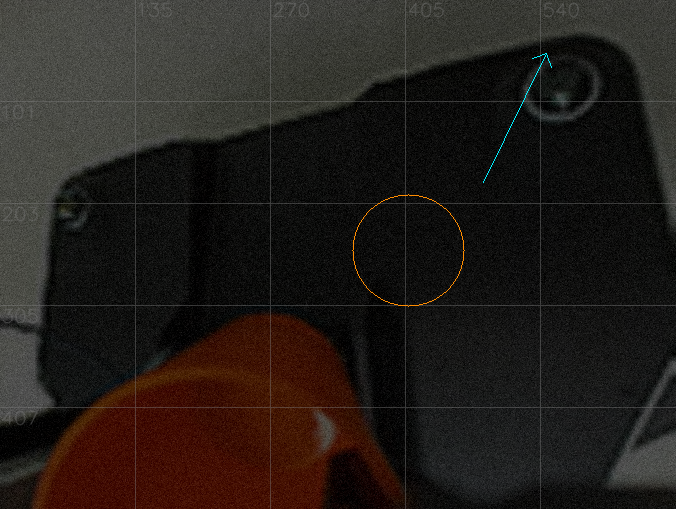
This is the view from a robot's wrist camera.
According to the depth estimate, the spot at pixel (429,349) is 40 cm from the camera.
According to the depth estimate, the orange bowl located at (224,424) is 16 cm from the camera.
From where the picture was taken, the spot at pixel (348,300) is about 46 cm away.
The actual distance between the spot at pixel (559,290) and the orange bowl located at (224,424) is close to 31 cm.
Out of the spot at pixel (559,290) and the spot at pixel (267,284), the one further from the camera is the spot at pixel (267,284).
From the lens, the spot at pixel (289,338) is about 15 cm away.
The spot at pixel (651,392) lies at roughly 36 cm from the camera.
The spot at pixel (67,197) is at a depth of 58 cm.
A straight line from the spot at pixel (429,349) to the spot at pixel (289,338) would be 27 cm long.
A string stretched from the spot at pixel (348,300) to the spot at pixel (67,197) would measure 38 cm.
